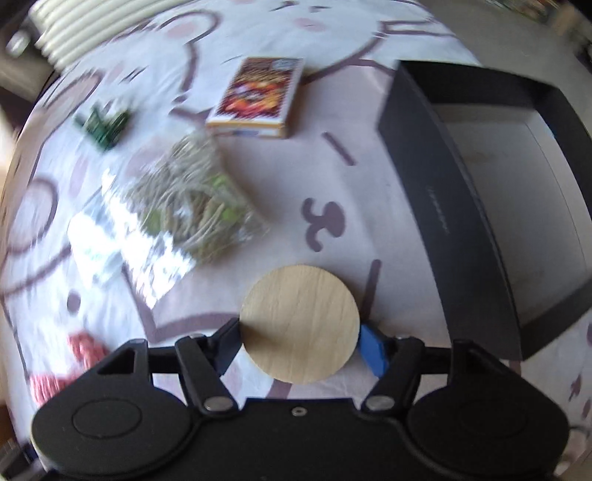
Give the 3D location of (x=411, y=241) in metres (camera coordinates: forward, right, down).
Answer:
(0.180, 0.077, -0.012)

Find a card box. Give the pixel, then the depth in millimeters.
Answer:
(259, 96), 190 millimeters

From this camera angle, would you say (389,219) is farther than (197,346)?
Yes

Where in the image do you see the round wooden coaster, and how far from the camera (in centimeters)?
[300,323], 12.9 centimeters

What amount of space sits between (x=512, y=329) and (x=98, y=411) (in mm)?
159

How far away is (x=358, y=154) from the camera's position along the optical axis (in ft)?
0.639

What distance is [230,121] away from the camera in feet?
0.610

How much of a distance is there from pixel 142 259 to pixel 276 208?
9.8 cm

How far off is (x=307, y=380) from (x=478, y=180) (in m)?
0.200

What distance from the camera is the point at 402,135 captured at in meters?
0.163

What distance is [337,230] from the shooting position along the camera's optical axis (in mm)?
181

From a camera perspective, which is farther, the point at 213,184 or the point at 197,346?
the point at 213,184

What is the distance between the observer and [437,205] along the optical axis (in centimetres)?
14.8

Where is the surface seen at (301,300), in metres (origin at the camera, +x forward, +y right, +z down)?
(0.131, 0.000, 0.020)

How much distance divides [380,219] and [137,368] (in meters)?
0.167

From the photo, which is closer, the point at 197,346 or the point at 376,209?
the point at 197,346

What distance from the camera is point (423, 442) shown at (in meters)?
0.041

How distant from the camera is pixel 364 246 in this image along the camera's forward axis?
179mm

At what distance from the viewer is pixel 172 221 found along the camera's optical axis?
167mm

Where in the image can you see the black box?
(481, 207)
